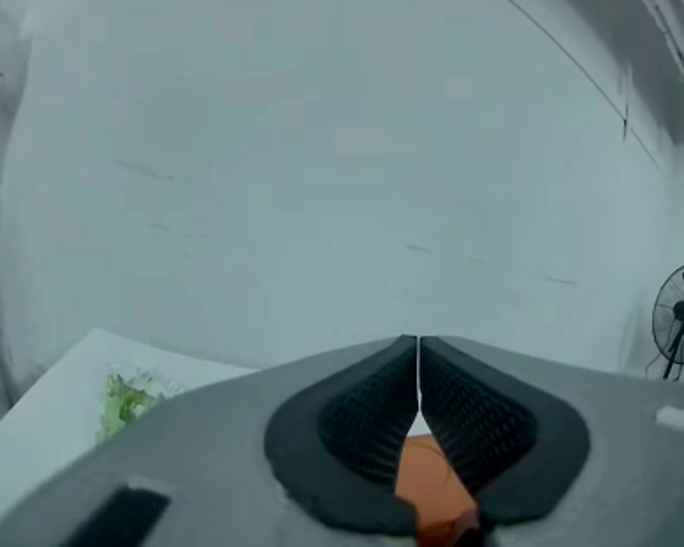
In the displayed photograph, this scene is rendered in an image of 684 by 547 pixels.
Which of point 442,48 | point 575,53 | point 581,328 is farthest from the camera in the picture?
point 581,328

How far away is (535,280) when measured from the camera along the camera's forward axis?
0.914 metres

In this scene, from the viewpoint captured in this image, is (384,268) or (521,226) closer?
(384,268)

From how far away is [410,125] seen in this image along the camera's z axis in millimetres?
664

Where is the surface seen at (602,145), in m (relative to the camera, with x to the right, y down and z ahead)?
(1.335, -0.620, 0.837)

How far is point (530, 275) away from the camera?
0.901 meters

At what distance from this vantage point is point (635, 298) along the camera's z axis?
1257 millimetres

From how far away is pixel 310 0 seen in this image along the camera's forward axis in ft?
1.682

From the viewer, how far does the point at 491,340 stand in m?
0.926

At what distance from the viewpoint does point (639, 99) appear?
2.733 ft

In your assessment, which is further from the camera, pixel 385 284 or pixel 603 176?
pixel 603 176

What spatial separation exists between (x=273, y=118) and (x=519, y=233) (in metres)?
0.911

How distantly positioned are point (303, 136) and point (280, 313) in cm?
46.4

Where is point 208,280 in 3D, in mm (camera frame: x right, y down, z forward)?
(-337, 26, 684)

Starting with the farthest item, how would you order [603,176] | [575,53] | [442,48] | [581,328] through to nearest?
[581,328], [603,176], [575,53], [442,48]

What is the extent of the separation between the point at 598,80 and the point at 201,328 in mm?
2064

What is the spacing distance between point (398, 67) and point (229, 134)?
50.2 centimetres

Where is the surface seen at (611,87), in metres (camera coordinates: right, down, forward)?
(1.515, -1.028, 0.760)

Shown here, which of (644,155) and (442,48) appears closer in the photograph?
(442,48)

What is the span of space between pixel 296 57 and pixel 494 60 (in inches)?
27.68

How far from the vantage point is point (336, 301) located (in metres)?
0.760

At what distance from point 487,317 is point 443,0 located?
46.06 inches

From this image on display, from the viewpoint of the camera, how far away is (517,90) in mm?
683
